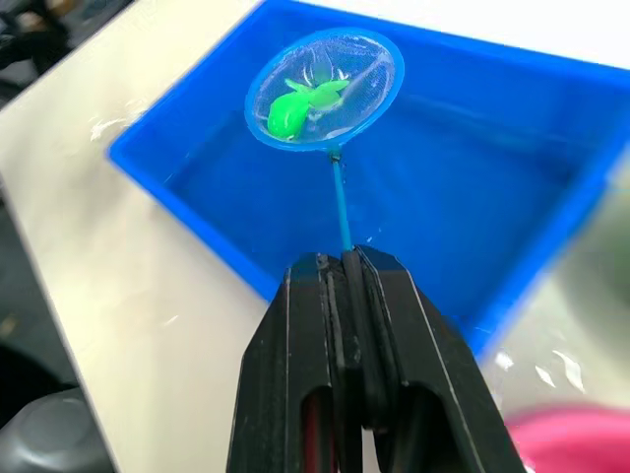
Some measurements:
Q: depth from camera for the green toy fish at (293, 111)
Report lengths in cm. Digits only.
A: 18.7
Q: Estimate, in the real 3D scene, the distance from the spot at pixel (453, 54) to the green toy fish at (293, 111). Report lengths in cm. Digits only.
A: 12.0
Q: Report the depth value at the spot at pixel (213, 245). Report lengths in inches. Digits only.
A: 8.5
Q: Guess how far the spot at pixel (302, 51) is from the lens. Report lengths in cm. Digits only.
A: 19.6
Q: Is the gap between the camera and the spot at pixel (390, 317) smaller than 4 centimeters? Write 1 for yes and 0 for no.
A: 0
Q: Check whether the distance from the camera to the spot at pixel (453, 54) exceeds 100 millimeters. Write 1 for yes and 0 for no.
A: 1
